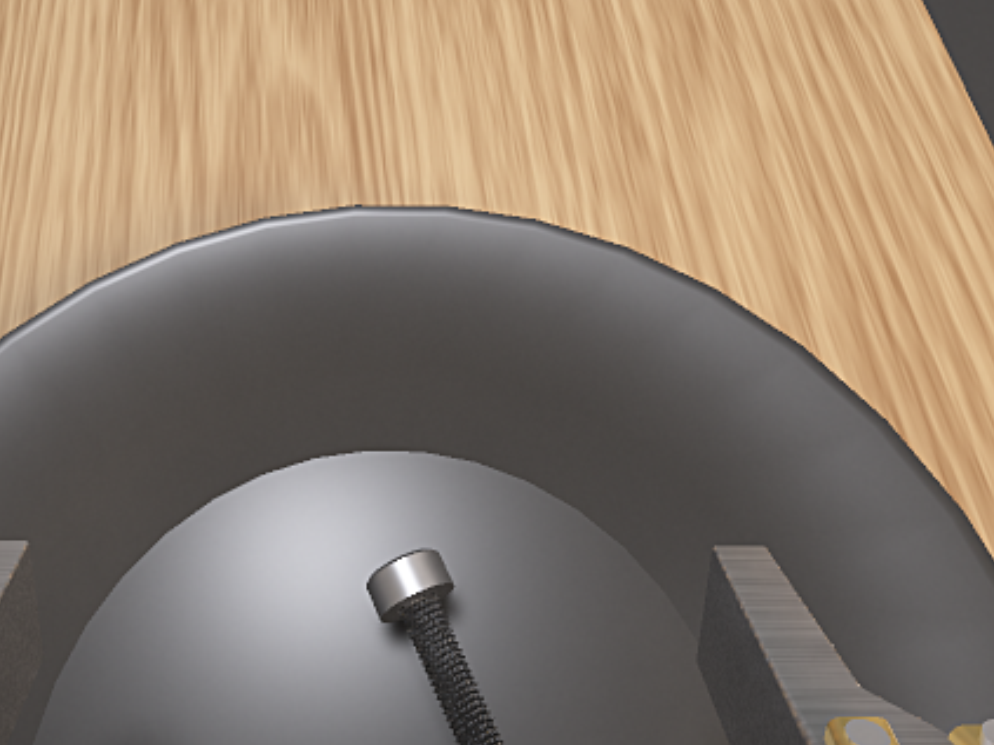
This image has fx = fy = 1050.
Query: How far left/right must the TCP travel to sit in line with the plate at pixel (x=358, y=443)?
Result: My estimate is 0.003m left.
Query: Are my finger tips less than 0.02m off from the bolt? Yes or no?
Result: No
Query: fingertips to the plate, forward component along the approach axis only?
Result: Estimated 0.067m.
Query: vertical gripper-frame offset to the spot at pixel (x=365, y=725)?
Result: Moving 0.046m down aligns it.
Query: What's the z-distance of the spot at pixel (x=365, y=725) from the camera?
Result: Maybe 0.193m.
